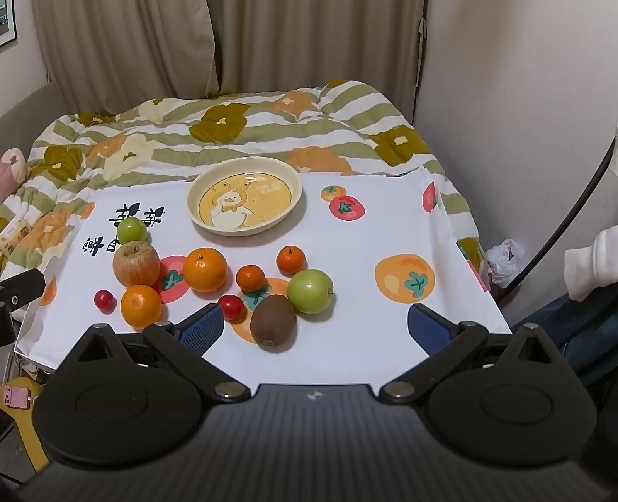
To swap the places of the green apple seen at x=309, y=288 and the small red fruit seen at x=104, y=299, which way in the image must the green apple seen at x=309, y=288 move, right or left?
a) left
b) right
a)
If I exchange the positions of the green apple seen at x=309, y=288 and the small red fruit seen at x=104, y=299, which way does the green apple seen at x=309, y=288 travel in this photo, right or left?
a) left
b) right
a)
